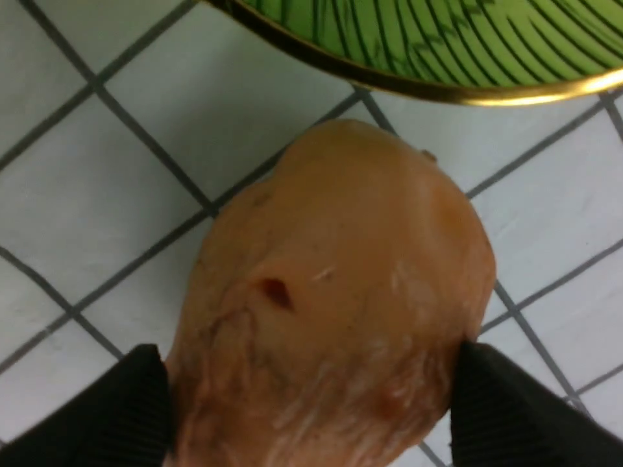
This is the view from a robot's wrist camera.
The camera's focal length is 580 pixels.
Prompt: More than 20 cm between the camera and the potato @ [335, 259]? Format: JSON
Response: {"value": false}

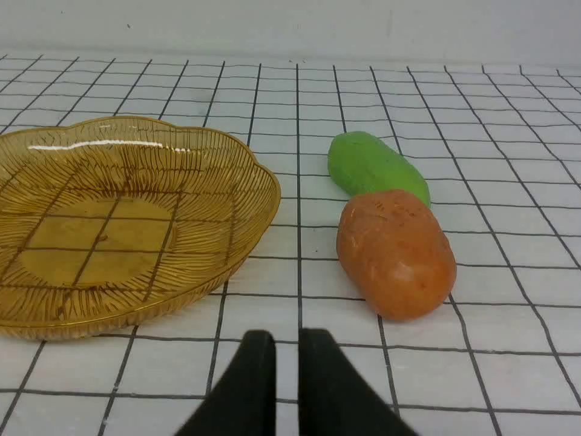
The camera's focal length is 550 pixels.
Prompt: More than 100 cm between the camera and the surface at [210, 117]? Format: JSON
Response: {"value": false}

